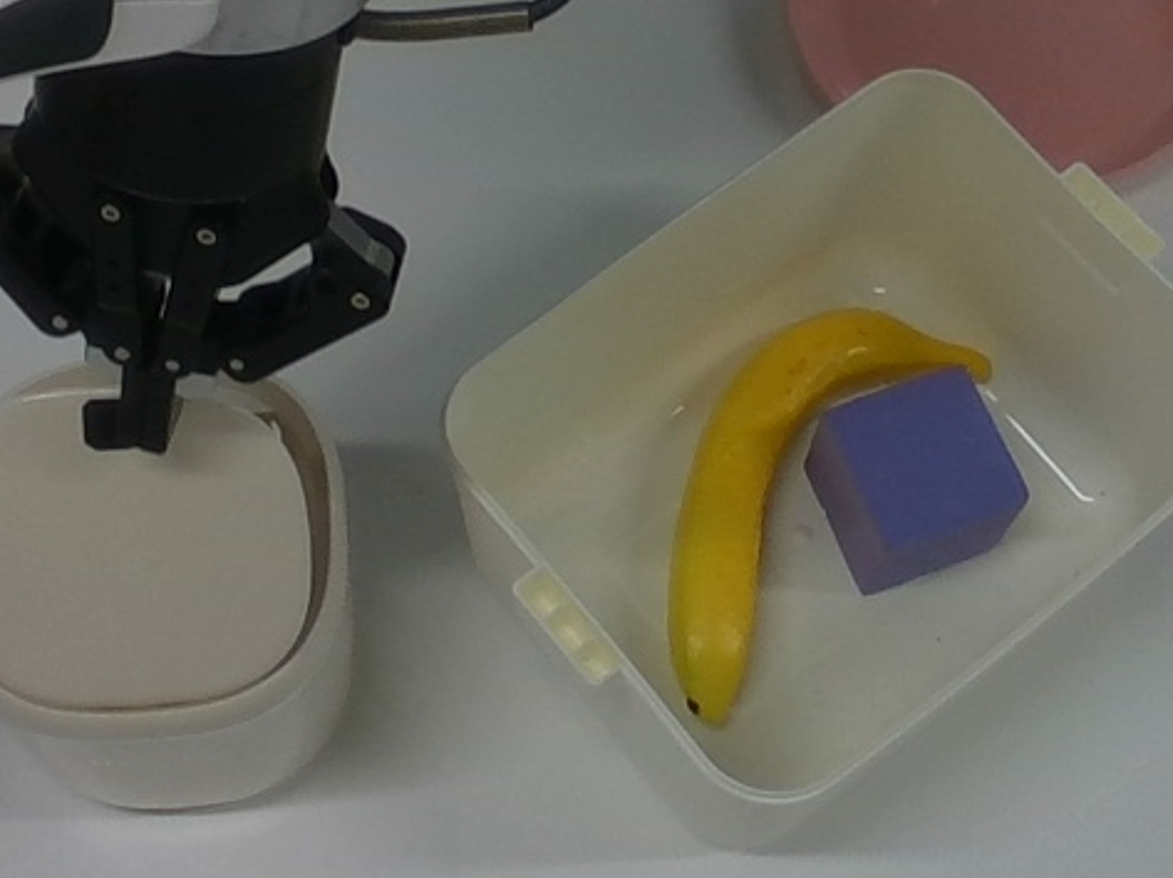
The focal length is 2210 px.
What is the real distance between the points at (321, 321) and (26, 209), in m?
0.087
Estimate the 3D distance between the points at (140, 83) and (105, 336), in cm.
12.0
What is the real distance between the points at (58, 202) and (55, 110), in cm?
5.0
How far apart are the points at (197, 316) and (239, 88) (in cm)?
9.8
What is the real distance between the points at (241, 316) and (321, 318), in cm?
3.6
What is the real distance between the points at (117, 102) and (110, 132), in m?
0.010
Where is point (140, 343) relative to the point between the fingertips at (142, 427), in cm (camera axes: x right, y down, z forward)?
0.6, -2.5, -3.5
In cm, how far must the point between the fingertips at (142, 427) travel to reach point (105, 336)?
5.3
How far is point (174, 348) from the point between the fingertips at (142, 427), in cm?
5.4
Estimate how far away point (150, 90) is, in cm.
51.1
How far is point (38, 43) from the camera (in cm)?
46.8
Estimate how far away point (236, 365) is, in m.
0.612
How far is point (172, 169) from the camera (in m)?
0.529
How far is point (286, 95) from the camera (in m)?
0.524
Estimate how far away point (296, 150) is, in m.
0.542
